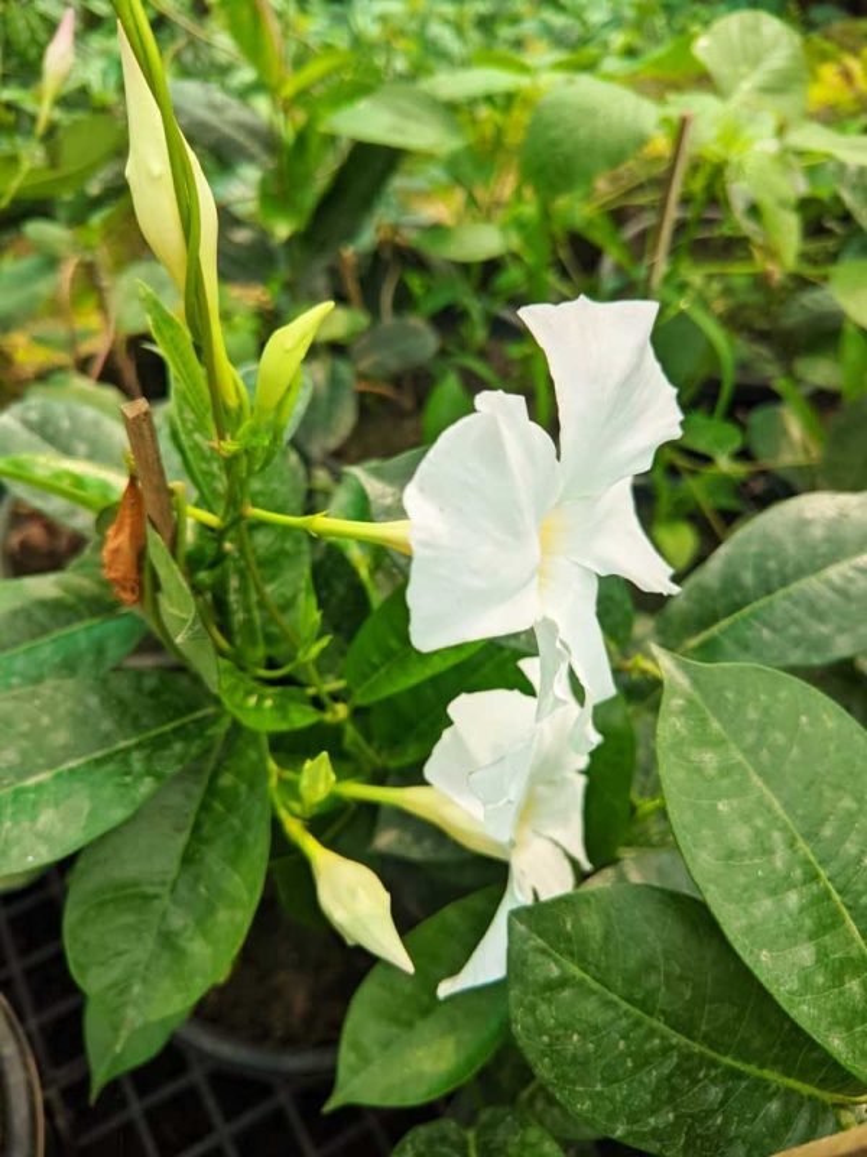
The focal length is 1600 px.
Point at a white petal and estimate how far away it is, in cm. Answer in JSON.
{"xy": [479, 527], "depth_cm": 35.9}
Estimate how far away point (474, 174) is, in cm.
76.7
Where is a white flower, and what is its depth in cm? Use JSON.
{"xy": [541, 499], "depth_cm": 37.9}
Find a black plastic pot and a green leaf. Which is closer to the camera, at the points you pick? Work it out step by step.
Black plastic pot: pixel (259, 1053), depth: about 59.5 cm
Green leaf: pixel (171, 893), depth: about 46.3 cm
Depths: 46.3 < 59.5
Closer: green leaf
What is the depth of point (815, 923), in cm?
41.7
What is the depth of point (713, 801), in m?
0.42
